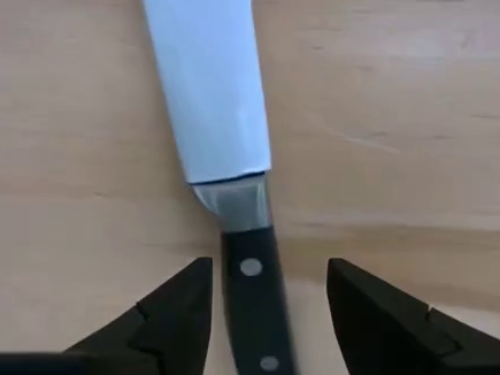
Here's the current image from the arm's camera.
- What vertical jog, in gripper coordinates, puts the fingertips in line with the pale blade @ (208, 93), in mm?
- up 51 millimetres
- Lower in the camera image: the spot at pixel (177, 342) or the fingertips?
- the spot at pixel (177, 342)
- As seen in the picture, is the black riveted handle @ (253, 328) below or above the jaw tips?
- below
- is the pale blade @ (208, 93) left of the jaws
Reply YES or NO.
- YES
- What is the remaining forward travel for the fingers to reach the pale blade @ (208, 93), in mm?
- about 6 millimetres
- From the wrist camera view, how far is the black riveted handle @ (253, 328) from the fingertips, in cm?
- about 2 centimetres
